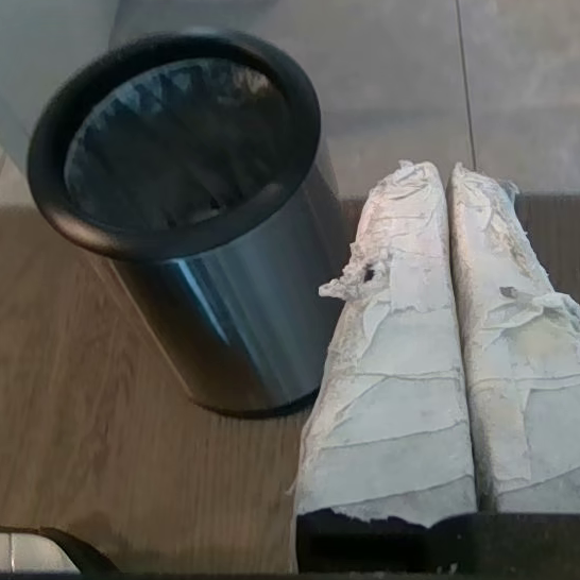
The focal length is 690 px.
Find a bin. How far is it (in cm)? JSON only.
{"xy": [232, 312], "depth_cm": 52.0}
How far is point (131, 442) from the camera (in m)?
0.70
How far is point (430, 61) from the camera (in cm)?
96.8
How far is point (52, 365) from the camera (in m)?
0.74
